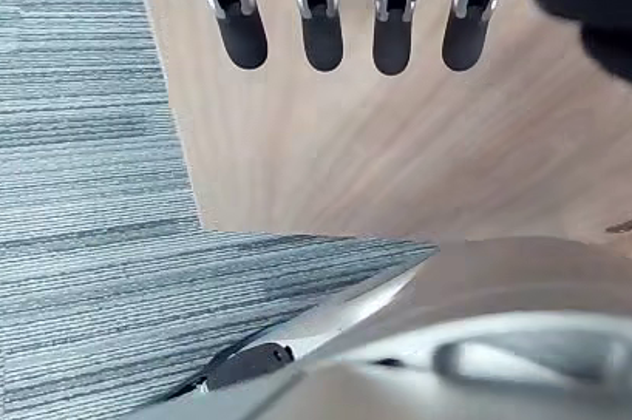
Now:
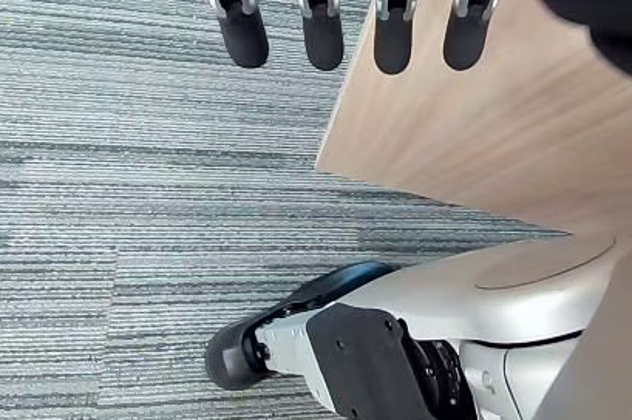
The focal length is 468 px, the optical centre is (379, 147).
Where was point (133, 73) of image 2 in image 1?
[1, 165]
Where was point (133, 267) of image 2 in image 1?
[24, 368]
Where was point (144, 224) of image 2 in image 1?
[30, 321]
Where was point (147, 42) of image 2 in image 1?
[13, 130]
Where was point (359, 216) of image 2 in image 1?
[263, 267]
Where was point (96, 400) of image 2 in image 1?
out of view
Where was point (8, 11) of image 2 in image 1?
out of view
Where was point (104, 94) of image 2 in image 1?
out of view
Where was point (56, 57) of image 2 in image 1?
out of view
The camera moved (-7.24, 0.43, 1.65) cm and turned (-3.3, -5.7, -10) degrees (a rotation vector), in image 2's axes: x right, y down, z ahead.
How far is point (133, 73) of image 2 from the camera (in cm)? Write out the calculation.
Same point in image 1: (1, 165)
Lens distortion: small
Corrected for the turn = (1, 165) rotated by (3.3, 5.7, 10) degrees = (76, 80)
Shift in x = 76 − 133 = -57 px
Pixels from centre = 76 − 379 = -303 px
Depth = (focal length × move right − pixels from centre × move ahead) / shift = (468 × (-7.24) − (-303) × 1.65) / (-57) = (-3388.32 − (-499.95)) / (-57) = -2888.37 / (-57) = 50.7 cm
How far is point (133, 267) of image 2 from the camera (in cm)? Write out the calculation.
Same point in image 1: (24, 368)
Lens distortion: small
Corrected for the turn = (24, 368) rotated by (3.3, 5.7, 10) degrees = (71, 268)
Shift in x = 71 − 133 = -62 px
Pixels from centre = 71 − 379 = -308 px
Depth = (focal length × move right − pixels from centre × move ahead) / shift = (468 × (-7.24) − (-308) × 1.65) / (-62) = (-3388.32 − (-508.2)) / (-62) = -2880.12 / (-62) = 46.5 cm
